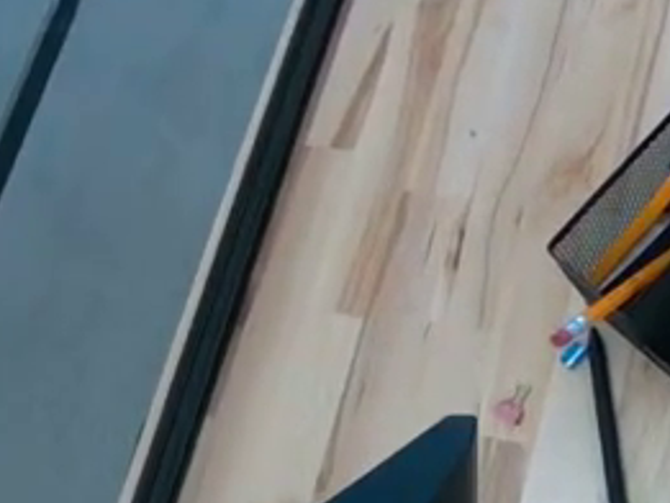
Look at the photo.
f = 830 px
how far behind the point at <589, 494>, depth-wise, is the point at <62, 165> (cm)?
157.0
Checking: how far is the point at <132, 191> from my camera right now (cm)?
188.8
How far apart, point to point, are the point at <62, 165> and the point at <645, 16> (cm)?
167.6
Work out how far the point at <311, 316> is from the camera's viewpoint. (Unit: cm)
56.7
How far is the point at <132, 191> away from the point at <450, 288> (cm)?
145.2
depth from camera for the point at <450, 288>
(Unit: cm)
52.6
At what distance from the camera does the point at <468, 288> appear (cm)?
52.0
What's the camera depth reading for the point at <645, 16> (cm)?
52.7
